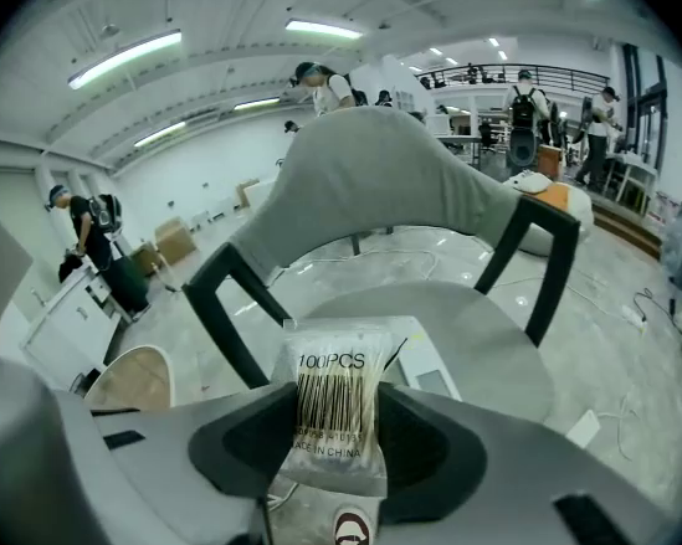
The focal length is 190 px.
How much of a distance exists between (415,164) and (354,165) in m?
0.13

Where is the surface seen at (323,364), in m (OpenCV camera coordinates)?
(-0.010, 0.050, 0.095)

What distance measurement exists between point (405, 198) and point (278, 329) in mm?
877

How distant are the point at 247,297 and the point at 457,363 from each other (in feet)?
4.42

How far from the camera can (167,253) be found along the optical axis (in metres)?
2.52

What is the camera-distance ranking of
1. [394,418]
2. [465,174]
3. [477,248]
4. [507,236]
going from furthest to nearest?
[477,248], [465,174], [507,236], [394,418]

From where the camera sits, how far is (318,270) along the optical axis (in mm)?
1358

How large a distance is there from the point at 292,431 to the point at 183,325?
5.385 feet

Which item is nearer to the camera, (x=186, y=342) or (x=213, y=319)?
(x=213, y=319)

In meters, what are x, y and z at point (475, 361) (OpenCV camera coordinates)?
(0.198, 0.126, 0.222)

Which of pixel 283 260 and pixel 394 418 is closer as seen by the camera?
pixel 394 418

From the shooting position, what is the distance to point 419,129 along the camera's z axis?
1.084 feet

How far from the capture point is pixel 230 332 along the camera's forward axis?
226mm

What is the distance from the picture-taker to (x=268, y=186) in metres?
2.42

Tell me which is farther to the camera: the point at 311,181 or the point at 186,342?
the point at 186,342

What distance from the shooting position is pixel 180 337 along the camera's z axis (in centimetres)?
105.8

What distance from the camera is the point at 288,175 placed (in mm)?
350

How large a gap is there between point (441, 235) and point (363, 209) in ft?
4.24

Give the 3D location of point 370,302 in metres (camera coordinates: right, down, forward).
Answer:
(0.060, 0.060, 0.372)

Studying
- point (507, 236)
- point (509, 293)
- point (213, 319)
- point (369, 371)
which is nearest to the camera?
point (369, 371)

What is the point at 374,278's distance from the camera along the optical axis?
114.8 centimetres

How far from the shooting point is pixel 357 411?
3.17 inches

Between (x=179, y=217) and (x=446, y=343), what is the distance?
4.31 meters
